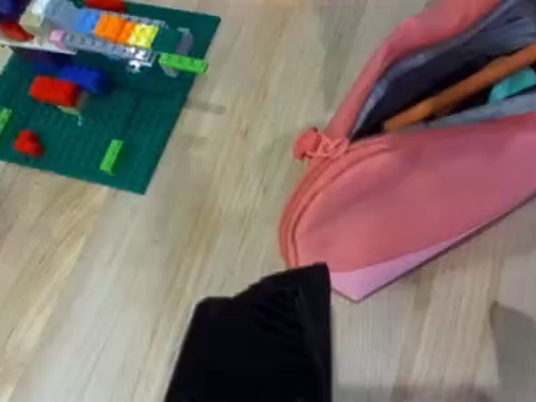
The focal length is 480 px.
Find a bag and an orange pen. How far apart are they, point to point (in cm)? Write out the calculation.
Bag: pixel (401, 190), depth ≈ 24.3 cm
Orange pen: pixel (503, 66), depth ≈ 29.0 cm
Offset across the image ≈ 10.6 cm
Depth offset = 29.0 - 24.3 = 4.7 cm
Straight-line distance = √(offset across the image² + depth offset²) = √(10.6² + 4.7²) = 11.6 cm
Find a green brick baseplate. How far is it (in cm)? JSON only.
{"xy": [3, 119], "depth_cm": 36.7}
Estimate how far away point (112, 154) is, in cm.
33.9
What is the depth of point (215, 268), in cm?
31.7
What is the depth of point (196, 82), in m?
0.37
